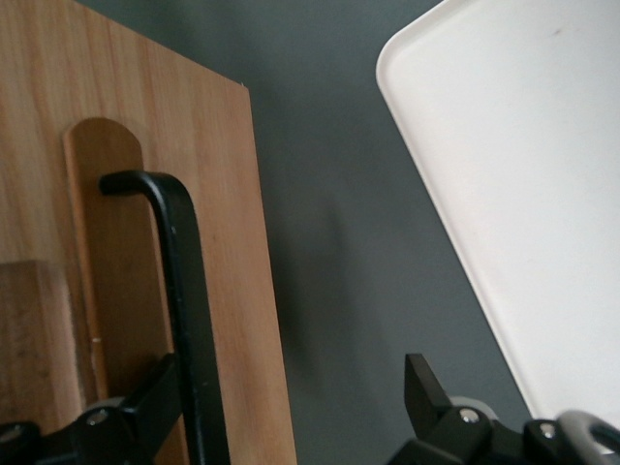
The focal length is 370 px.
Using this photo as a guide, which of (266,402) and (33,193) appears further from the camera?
(266,402)

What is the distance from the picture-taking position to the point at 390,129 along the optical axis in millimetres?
349

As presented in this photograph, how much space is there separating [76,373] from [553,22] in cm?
37.7

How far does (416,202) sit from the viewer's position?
1.129 feet

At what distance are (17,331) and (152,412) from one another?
5.1cm

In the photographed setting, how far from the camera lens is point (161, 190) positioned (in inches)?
4.87

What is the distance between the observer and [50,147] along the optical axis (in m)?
0.129

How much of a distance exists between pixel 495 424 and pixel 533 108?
282 millimetres

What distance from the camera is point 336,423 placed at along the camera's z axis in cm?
39.8

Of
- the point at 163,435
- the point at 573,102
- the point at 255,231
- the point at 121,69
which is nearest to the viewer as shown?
the point at 163,435

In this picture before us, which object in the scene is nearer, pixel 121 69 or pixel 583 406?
pixel 121 69

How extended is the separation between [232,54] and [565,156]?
0.345m

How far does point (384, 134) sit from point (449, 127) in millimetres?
59

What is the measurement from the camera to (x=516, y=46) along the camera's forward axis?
30.0cm

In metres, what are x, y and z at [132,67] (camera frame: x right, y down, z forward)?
(-0.081, -0.074, 0.164)

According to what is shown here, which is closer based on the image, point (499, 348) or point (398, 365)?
point (499, 348)

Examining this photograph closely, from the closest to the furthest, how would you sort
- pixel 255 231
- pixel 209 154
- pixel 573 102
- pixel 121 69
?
pixel 121 69, pixel 209 154, pixel 255 231, pixel 573 102

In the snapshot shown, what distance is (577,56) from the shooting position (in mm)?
283

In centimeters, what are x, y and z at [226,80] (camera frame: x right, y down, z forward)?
(-5.3, -9.2, 22.4)

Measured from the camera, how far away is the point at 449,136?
32.6 centimetres

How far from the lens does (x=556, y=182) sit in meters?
0.295

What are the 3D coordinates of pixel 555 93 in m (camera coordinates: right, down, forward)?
(0.190, -0.110, 0.291)

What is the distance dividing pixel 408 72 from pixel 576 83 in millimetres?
132
